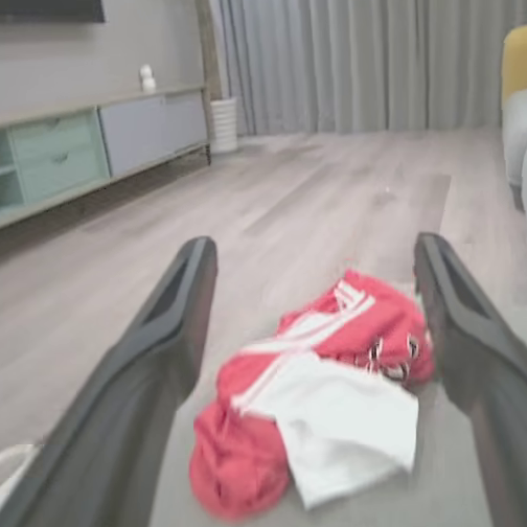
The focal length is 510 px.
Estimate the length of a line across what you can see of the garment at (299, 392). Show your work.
Actual size: about 13.6 cm
Endpoints: (262, 339), (365, 487)
Apparent size = sqrt((365 - 262)^2 + (487 - 339)^2) = 180 px
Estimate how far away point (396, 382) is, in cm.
37.1
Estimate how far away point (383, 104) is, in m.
3.99
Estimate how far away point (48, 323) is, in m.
1.39
